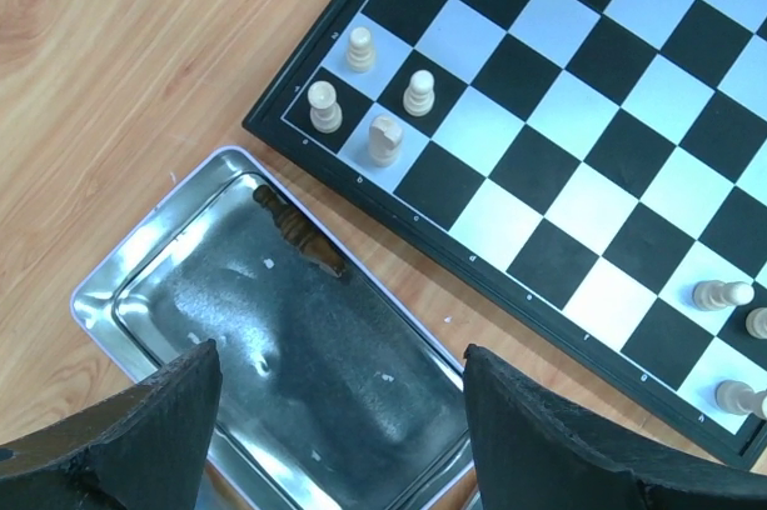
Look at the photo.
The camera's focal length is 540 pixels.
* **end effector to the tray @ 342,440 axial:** 1.7 in
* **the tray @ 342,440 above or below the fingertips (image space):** below
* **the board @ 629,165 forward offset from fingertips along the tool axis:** 5.8 in
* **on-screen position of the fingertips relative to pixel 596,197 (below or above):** below
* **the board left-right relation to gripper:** right
